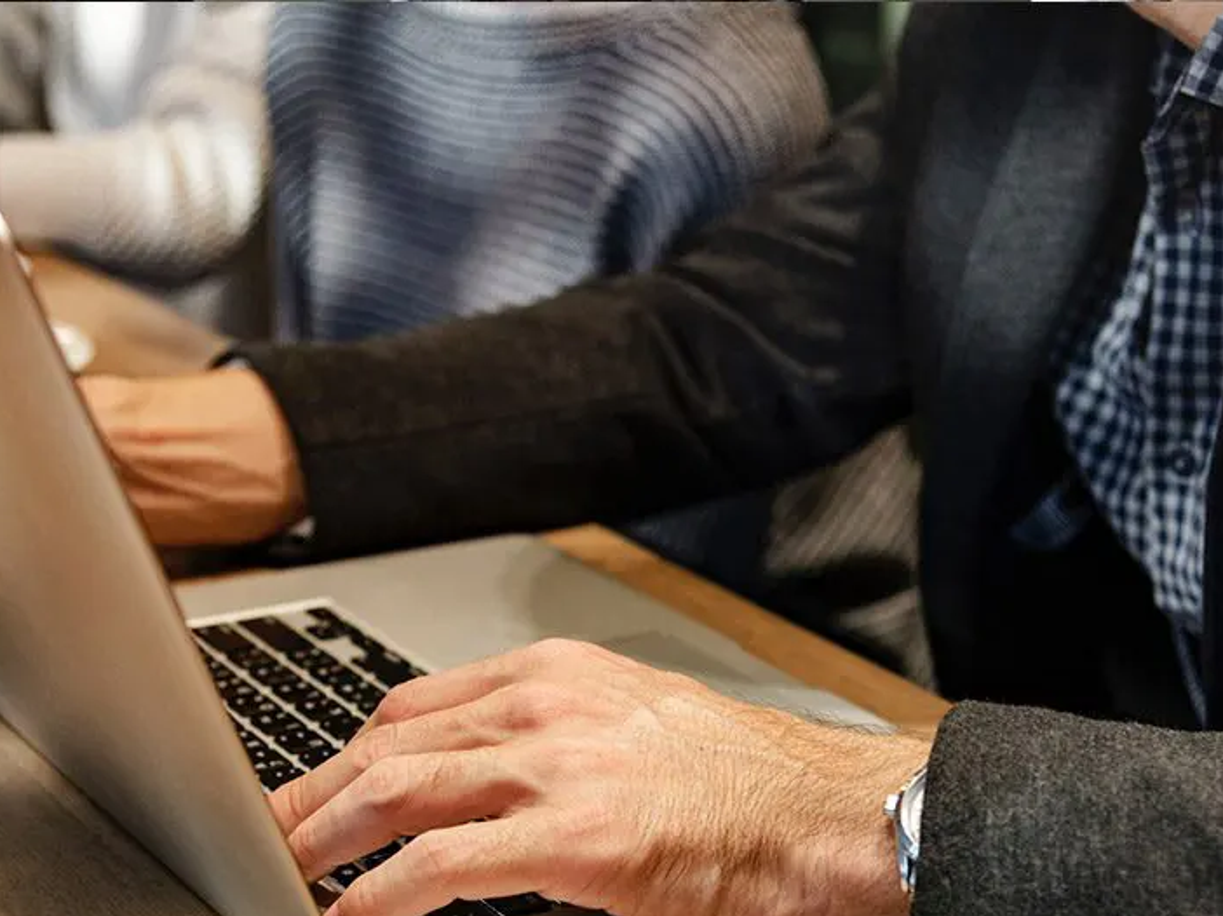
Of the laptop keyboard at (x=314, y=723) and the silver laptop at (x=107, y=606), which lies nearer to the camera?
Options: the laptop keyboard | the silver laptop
the silver laptop
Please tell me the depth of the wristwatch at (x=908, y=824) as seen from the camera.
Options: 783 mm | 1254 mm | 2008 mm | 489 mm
783 mm
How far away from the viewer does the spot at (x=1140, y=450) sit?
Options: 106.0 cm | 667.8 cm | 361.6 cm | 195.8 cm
106.0 cm
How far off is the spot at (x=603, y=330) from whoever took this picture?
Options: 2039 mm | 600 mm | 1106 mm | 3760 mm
1106 mm
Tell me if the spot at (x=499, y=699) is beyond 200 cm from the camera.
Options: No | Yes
No
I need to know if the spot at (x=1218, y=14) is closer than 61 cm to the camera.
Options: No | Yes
No
